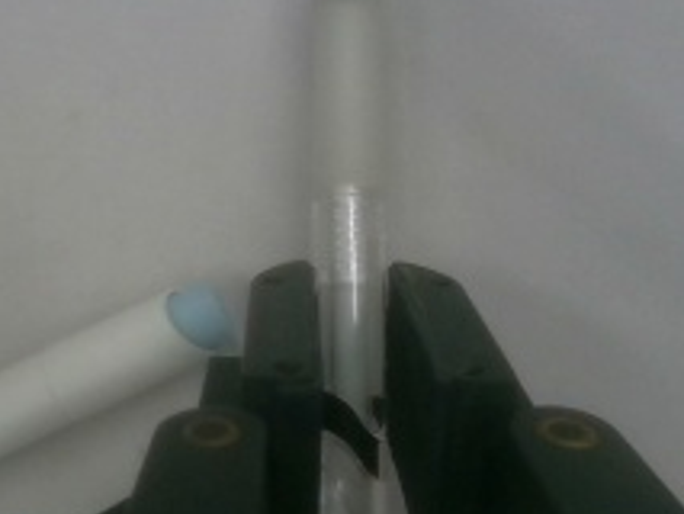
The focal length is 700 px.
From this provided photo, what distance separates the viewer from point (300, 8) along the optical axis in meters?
0.13

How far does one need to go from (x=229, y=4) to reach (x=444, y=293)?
0.07m

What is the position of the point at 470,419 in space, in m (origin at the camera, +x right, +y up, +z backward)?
(0.012, -0.016, -0.069)

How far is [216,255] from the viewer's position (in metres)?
0.12

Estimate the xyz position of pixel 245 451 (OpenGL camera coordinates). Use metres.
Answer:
(-0.009, -0.018, -0.063)

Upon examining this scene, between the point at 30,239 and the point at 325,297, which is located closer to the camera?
the point at 325,297

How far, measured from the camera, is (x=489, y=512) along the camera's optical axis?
0.07m

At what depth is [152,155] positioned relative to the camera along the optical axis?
122mm

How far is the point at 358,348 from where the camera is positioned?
0.09 meters

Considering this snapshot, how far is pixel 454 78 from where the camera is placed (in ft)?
0.42

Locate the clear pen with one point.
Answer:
(348, 175)

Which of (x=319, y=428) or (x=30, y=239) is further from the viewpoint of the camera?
(x=30, y=239)

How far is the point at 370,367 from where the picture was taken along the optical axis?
89mm

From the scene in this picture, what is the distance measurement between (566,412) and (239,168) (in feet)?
0.24

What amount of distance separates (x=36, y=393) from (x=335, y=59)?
0.07 meters

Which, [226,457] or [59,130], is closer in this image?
[226,457]

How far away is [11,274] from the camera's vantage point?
4.62 inches
